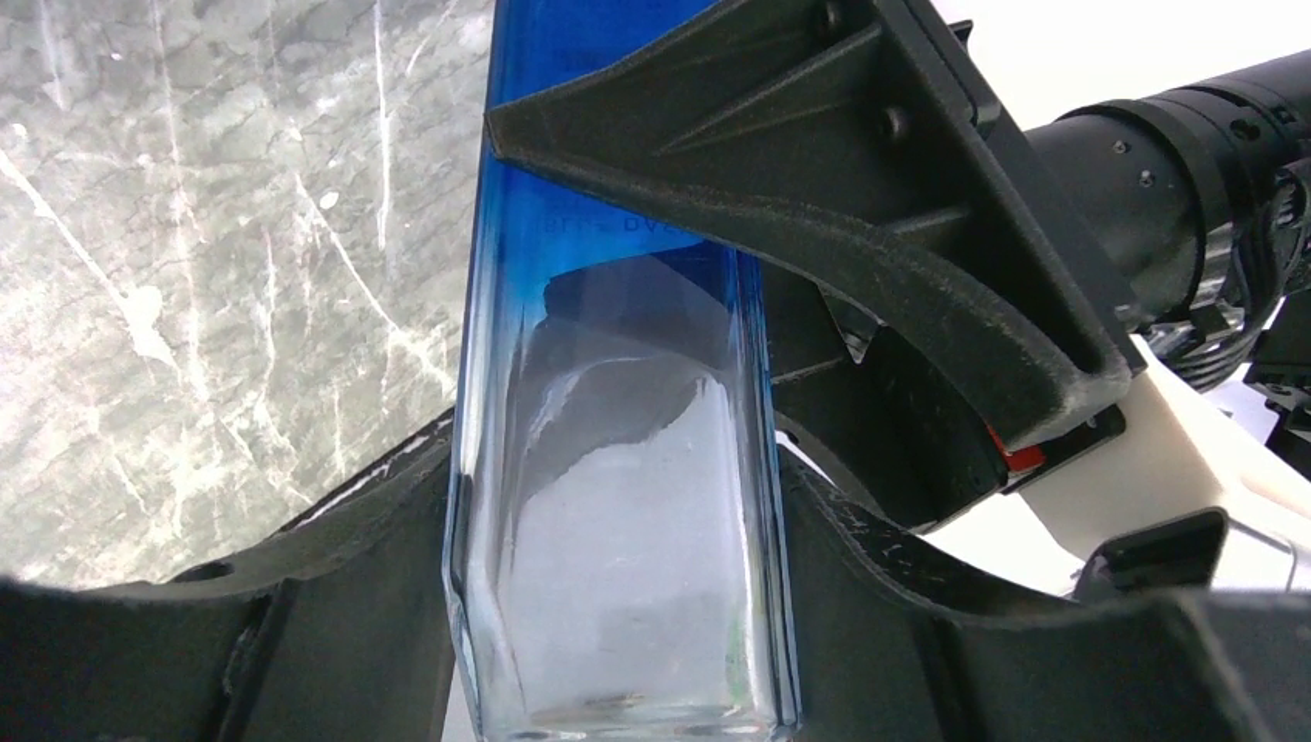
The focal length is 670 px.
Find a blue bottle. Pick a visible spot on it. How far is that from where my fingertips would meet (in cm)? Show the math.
Where the fingertips would meet: at (626, 453), depth ~ 14.9 cm
Blue bottle: at (616, 580), depth ~ 11.2 cm
Ahead = object depth - fingertip depth = 11.2 - 14.9 = -3.7 cm
Right of the fingertips ~ 0.0 cm
Down from the fingertips ~ 1.7 cm
Distance = sqrt(ahead**2 + right**2 + down**2) = sqrt((-3.7)**2 + 0.0**2 + 1.7**2) = 4.1 cm
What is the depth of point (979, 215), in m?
0.109
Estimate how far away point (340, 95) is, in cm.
26.8
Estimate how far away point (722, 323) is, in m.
0.130
